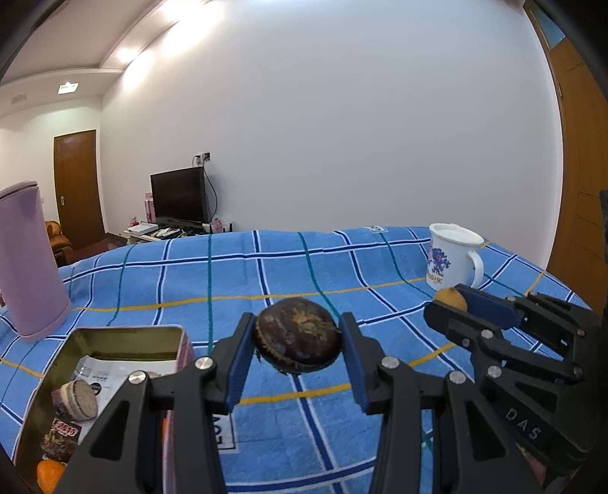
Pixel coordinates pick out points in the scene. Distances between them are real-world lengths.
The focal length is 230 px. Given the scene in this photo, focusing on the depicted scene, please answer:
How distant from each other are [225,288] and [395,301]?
23.9cm

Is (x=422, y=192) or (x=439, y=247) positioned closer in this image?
(x=439, y=247)

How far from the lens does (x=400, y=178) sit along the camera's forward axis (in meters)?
1.091

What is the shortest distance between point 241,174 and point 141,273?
137.9 centimetres

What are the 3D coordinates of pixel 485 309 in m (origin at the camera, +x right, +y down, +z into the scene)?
(0.123, 0.032, 0.112)

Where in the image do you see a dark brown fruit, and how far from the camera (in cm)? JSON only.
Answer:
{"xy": [298, 334], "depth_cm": 9.8}

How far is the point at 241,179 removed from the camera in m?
1.532

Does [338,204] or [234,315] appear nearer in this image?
[234,315]

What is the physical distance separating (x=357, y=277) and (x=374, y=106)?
1110mm

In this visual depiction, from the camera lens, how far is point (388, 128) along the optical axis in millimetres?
1020

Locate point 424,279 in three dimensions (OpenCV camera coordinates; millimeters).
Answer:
(224, 35, 365)

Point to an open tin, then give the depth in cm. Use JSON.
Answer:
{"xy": [113, 336], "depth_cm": 17.4}

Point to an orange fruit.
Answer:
[49, 474]

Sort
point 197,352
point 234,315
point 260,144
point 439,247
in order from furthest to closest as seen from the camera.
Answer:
point 260,144 → point 439,247 → point 234,315 → point 197,352

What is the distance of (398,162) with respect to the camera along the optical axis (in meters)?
1.066

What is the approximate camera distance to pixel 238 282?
1.072 ft

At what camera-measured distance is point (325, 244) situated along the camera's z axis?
1.262 feet

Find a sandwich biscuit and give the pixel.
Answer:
[76,398]

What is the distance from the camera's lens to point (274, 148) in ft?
4.421

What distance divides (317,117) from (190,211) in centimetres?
119.7

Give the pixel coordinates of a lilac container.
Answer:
[27,262]

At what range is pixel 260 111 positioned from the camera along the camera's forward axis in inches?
50.65
